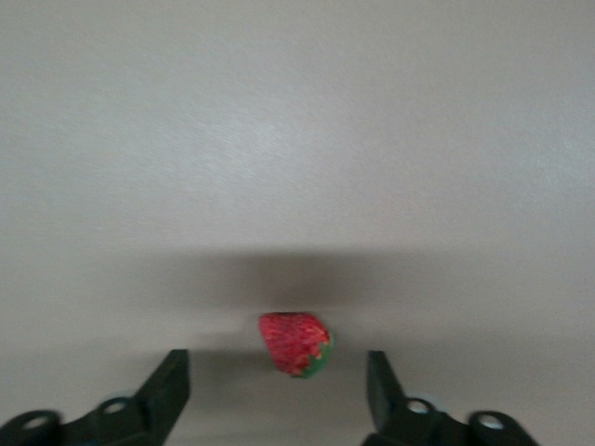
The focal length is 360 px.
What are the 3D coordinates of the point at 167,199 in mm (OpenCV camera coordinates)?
(-69, -14, 186)

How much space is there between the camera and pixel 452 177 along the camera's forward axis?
7.69 inches

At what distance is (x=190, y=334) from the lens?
19.0 cm

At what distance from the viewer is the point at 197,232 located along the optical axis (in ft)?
0.617

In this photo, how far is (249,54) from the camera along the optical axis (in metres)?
0.186

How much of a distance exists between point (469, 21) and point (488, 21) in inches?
0.41

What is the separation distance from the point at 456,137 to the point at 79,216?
0.666ft

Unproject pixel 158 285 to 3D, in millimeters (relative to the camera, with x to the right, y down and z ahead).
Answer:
(-74, 31, 188)

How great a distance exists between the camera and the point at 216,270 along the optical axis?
0.622 ft

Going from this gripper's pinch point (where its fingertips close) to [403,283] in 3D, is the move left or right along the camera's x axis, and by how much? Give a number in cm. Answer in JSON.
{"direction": "right", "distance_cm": 6.6}

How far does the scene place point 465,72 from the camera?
19.3cm

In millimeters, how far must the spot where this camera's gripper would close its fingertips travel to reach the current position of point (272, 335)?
18

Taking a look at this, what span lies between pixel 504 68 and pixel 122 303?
240 mm

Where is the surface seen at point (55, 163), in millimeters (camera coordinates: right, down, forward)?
(-125, -32, 182)

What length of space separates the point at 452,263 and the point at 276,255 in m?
0.097

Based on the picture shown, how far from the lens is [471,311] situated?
200mm

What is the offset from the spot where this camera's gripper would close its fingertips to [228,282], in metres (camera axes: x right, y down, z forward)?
(-0.028, -0.033, 0.026)

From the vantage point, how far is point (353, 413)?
0.649 ft

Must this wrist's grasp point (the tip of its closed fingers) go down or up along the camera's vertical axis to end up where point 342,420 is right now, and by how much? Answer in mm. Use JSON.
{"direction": "down", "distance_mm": 45}

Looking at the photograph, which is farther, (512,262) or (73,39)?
(512,262)

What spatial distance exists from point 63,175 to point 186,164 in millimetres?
62

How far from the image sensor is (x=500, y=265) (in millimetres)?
199

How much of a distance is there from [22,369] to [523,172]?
0.288m
